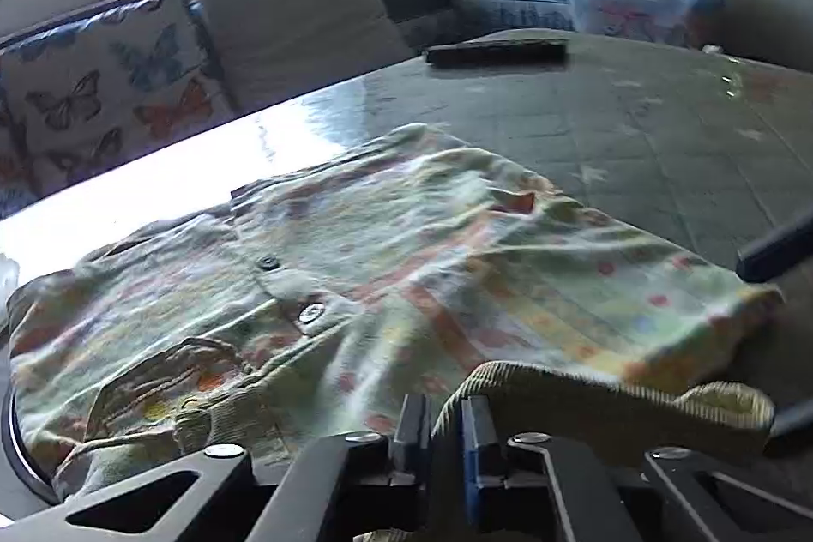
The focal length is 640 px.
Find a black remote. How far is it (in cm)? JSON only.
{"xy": [481, 53], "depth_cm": 69.1}
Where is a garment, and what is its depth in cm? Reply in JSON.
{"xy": [271, 320], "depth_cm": 30.2}
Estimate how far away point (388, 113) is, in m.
0.57
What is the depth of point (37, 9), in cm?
196.6
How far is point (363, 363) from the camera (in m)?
0.24
